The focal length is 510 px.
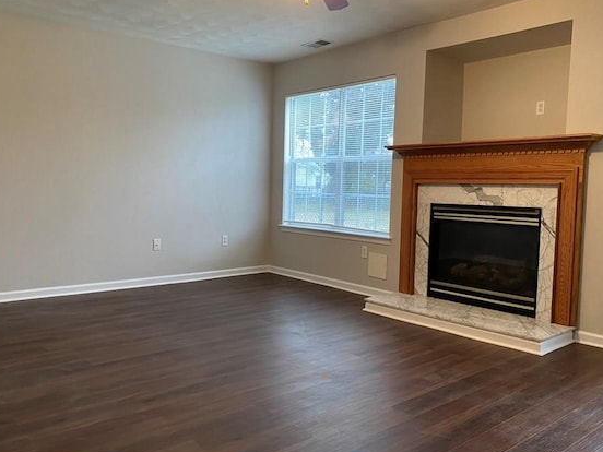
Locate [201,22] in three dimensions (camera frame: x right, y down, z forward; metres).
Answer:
(-0.88, -1.80, 4.49)

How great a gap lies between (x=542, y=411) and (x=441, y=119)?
9.56 feet

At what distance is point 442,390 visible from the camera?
9.07 feet

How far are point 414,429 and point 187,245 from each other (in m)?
3.83

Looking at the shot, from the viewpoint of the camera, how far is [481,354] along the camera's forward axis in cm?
339

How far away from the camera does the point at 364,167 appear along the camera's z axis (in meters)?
5.23

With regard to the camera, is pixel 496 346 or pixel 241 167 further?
pixel 241 167

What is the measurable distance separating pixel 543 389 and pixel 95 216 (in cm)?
408

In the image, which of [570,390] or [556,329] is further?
[556,329]

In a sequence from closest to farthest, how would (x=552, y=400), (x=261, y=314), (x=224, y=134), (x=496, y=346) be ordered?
(x=552, y=400) < (x=496, y=346) < (x=261, y=314) < (x=224, y=134)

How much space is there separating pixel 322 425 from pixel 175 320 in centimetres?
203

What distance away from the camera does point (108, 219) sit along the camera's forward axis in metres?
5.04

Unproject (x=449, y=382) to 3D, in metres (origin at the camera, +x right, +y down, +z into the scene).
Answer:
(0.83, 0.88, 2.87)

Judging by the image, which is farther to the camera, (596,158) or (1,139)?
(1,139)

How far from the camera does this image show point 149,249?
5339 millimetres

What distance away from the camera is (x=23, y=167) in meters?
4.51

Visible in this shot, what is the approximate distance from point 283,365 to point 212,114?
347cm

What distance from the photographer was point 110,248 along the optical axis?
5.07 m

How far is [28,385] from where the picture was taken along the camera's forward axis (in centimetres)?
268

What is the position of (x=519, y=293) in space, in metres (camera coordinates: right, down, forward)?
(1.71, 0.53, 4.01)

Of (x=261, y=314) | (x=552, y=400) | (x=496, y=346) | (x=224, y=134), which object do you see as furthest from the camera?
(x=224, y=134)

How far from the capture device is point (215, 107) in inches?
225

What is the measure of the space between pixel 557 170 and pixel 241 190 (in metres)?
3.48
